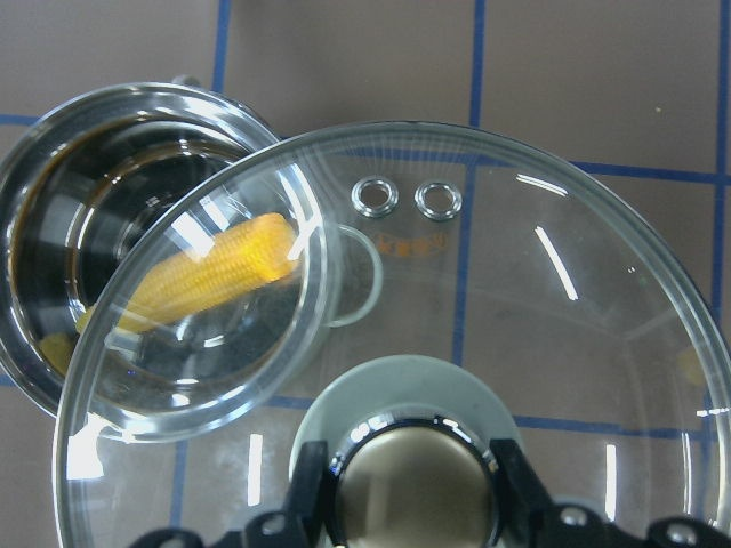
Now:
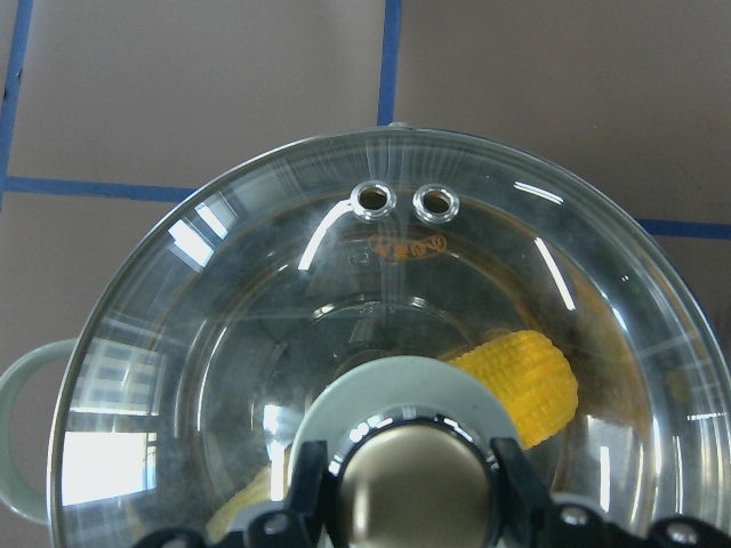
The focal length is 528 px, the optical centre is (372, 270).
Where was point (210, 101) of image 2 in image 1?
[97, 59]
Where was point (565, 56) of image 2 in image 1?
[349, 29]
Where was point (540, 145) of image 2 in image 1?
[327, 94]
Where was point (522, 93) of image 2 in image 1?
[316, 56]
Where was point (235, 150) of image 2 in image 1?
hidden
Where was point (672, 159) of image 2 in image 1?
[420, 105]
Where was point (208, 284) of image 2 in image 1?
[63, 172]
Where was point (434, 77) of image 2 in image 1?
[254, 43]
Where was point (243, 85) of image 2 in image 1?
[120, 47]
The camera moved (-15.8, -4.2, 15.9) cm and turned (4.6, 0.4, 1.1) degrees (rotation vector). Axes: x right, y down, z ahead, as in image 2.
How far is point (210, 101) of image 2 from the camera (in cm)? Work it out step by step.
Same point in image 1: (97, 59)
Lens distortion: small
Without the rotation = (97, 59) rotated by (-4.6, -0.4, -1.1) degrees = (96, 111)
Disparity in x = 96 - 210 = -114 px
Pixels from centre = 96 - 372 = -276 px
Depth = (focal length * move right - pixels from centre * move ahead) / disparity = (528 * (-15.8) - (-276) * 15.9) / (-114) = (-8342.4 - (-4388.4)) / (-114) = -3954 / (-114) = 34.7 cm
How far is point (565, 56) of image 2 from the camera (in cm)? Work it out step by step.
Same point in image 1: (349, 29)
Lens distortion: small
Without the rotation = (349, 29) rotated by (-4.6, -0.4, -1.1) degrees = (342, 79)
Disparity in x = 342 - 565 = -223 px
Pixels from centre = 342 - 372 = -30 px
Depth = (focal length * move right - pixels from centre * move ahead) / disparity = (528 * (-15.8) - (-30) * 15.9) / (-223) = (-8342.4 - (-477)) / (-223) = -7865.4 / (-223) = 35.3 cm
